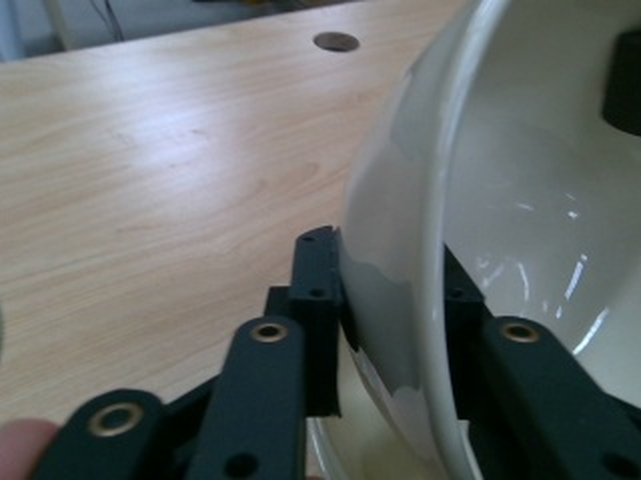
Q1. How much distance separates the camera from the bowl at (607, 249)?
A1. About 16 centimeters.

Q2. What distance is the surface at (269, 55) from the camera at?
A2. I'd say 43 centimeters.

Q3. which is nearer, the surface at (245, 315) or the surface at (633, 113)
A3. Pretty sure it's the surface at (633, 113).

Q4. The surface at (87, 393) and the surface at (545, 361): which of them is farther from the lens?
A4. I think the surface at (87, 393).

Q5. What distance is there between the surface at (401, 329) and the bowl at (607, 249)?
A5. The distance is about 13 centimeters.

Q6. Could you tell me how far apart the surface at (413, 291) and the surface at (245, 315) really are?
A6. It's about 17 centimeters.

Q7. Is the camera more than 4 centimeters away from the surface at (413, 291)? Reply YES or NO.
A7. YES

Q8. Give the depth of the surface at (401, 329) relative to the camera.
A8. Its depth is about 7 centimeters.

